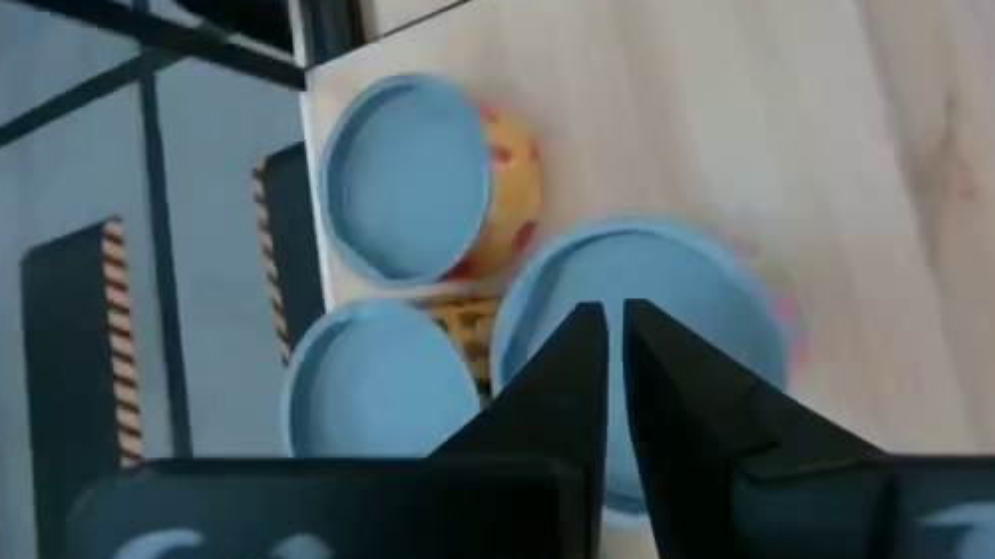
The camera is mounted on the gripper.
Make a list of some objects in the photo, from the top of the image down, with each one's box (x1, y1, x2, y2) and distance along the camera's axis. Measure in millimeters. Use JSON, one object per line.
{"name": "blue bowl", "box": [318, 74, 492, 286], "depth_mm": 199}
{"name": "blue bowl", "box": [281, 300, 480, 458], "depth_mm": 168}

